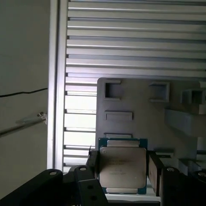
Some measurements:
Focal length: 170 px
Measured from the camera, the grey fixture plate seen at 143,124 sits behind the cpu seen at 122,164 by 8.0 inches.
The distance from the camera to the surface at 18,133 is 49.1 inches.
Of the surface at 74,145 and the surface at 101,172, nearest the camera position is the surface at 101,172.
